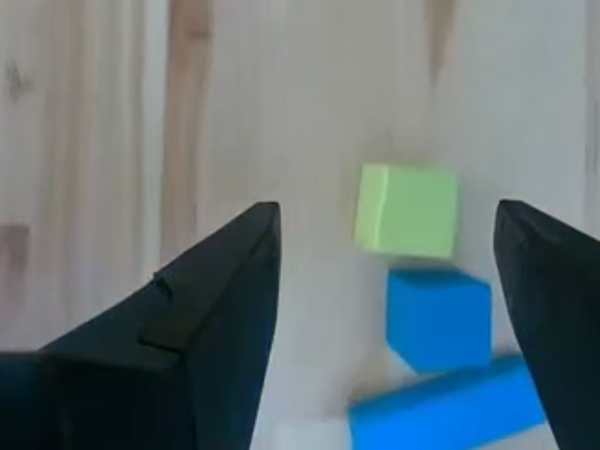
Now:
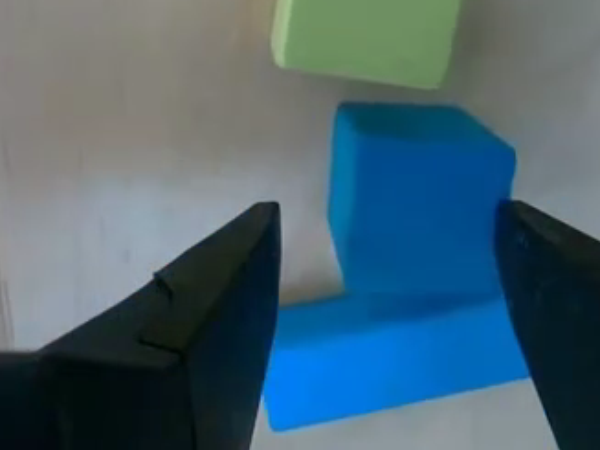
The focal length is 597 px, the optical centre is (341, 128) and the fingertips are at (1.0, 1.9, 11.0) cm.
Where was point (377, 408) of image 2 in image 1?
out of view
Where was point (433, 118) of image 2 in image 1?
[447, 277]
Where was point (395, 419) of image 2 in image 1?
out of view
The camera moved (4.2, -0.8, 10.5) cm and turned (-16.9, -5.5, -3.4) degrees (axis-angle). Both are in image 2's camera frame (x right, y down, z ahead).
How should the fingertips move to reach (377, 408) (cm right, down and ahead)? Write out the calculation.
Same point in image 1: out of view, so can't triangulate
Depth by eye ≈ 13.4 cm
Right of the camera = (x - centre x) * depth / focal length = (377 - 341) * 13.4 / 597 = 0.8 cm
Down from the camera = (y - centre y) * depth / focal length = (408 - 128) * 13.4 / 597 = 6.3 cm
From the fingertips = (right, down, depth) - fingertips = (0.8, 6.3, 13.4) - (1.0, 1.9, 11.0) = (-0.2, 4.4, 2.4) cm
Between the fingers? no
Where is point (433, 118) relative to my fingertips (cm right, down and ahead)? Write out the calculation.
Same point in image 1: (447, 277)
Lens distortion: small
With the camera's turn undone = (447, 277) rotated by (16.9, 5.5, 3.4) degrees = (500, 107)
Disparity in x = 500 - 433 = 67 px
Pixels from centre = 500 - 341 = 159 px
Depth = (focal length * move right - pixels from centre * move ahead) / disparity = (597 * 4.2 - 159 * 10.5) / 67 = (2507.4 - 1669.5) / 67 = 837.9 / 67 = 12.5 cm
Right of the camera = (x - centre x) * depth / focal length = (433 - 341) * 12.5 / 597 = 1.9 cm
Down from the camera = (y - centre y) * depth / focal length = (118 - 128) * 12.5 / 597 = -0.2 cm
From the fingertips = (right, down, depth) - fingertips = (1.9, -0.2, 12.5) - (1.0, 1.9, 11.0) = (0.9, -2.1, 1.5) cm
Between the fingers? no
